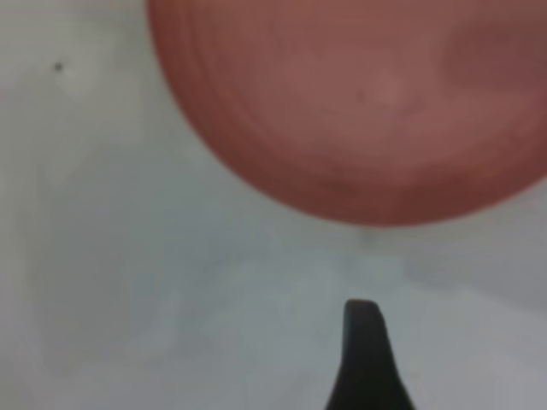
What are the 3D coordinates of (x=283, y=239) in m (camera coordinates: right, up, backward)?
(0.007, -0.015, -0.256)

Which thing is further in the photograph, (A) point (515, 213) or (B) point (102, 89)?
(B) point (102, 89)

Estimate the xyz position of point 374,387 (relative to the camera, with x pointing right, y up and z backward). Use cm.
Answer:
(1.8, -3.0, -8.8)

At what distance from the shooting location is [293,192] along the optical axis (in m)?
0.238

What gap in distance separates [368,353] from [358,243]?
0.489ft

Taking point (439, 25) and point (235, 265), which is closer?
point (439, 25)

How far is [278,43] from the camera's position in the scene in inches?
9.16

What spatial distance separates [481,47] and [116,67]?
174 millimetres

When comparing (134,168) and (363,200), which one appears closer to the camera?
(363,200)

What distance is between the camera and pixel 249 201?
10.16 inches

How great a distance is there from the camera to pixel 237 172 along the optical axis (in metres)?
0.244

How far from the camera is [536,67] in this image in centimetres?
20.5

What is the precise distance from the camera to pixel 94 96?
276 mm

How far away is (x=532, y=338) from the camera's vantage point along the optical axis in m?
0.230

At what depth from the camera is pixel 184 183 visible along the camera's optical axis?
267 millimetres

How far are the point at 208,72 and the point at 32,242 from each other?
0.148m

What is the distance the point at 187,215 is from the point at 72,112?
0.279 ft

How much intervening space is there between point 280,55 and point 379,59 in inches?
1.70

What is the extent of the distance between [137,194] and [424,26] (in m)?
0.161

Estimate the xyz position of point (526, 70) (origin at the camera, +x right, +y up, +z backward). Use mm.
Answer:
(101, 55, -206)

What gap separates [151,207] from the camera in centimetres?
27.4
